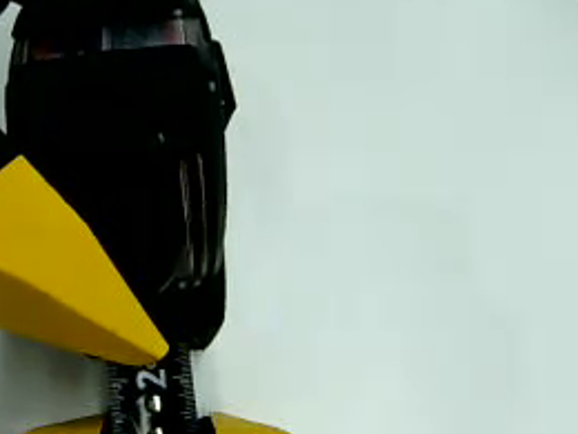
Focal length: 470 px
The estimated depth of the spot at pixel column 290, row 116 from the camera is 199 millimetres.
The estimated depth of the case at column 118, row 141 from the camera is 82 millimetres.
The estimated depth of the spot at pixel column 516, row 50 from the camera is 255 millimetres.
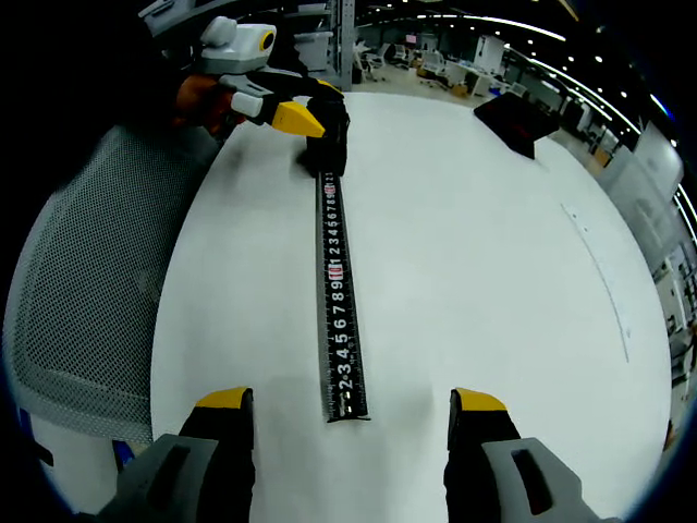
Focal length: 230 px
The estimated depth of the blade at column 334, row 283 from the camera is 170 millimetres.
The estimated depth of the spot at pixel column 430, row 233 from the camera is 203 millimetres.
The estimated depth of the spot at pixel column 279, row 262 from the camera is 184 millimetres.
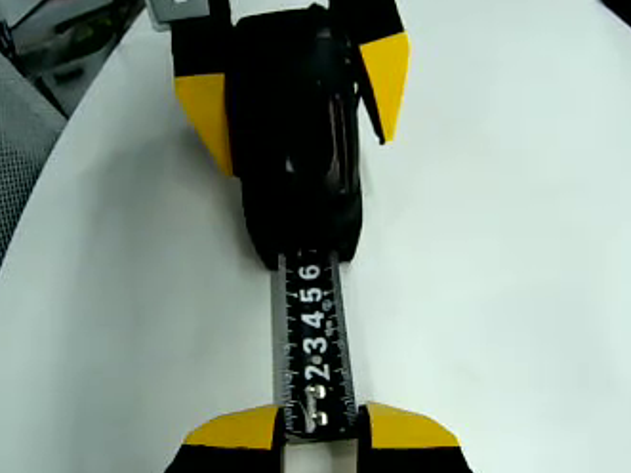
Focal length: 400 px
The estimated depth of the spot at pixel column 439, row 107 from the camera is 237 millimetres.
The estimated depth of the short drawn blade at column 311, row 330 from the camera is 140 millimetres.
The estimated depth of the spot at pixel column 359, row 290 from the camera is 166 millimetres.
